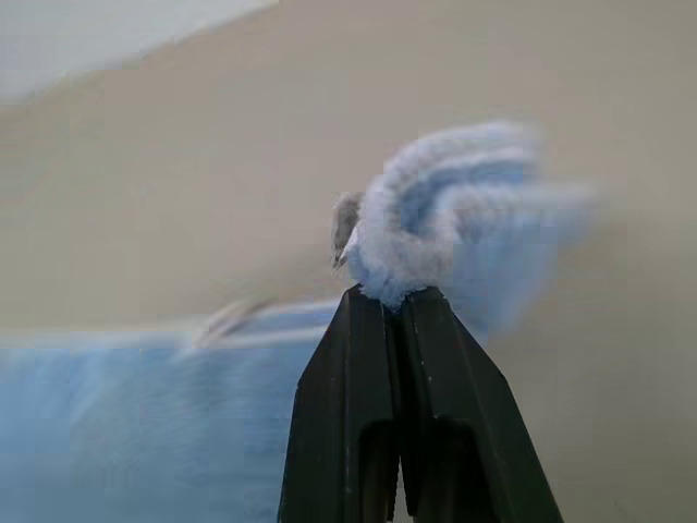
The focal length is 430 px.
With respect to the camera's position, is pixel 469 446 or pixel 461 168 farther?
pixel 461 168

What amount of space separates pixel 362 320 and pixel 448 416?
21mm

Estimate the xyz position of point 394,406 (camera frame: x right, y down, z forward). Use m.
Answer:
(0.008, 0.021, 0.062)

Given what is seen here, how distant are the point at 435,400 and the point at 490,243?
5.2 cm

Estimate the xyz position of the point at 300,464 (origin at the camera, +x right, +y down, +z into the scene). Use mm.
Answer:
(-6, 27, 56)

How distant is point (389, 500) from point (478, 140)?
0.076 metres

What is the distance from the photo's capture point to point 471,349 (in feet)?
0.228

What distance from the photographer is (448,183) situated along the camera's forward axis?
94mm

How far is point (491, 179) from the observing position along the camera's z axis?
0.321 feet

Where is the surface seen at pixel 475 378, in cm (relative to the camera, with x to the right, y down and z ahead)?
(2.0, 1.8, 6.5)

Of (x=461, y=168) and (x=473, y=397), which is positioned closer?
(x=473, y=397)

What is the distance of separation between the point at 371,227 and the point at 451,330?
25 millimetres

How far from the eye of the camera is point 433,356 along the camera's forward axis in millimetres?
66

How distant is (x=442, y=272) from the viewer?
0.274 feet

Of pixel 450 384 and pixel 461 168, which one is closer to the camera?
pixel 450 384

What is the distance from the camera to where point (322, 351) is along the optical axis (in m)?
0.071

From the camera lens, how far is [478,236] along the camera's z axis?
0.099 m

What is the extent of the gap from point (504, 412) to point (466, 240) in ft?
0.144

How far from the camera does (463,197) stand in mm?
96

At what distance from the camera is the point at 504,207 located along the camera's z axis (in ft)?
0.329
